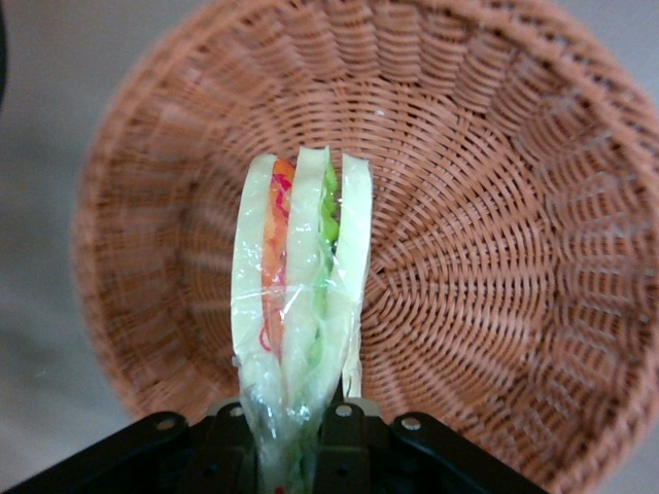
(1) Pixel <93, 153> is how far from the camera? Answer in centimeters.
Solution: 19.7
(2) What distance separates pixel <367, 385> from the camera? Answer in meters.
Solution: 0.248
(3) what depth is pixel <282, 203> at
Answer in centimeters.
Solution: 14.7
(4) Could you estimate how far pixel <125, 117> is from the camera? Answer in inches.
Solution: 7.5
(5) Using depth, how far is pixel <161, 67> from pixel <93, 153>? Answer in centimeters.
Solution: 5.6
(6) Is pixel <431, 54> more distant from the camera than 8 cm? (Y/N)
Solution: Y
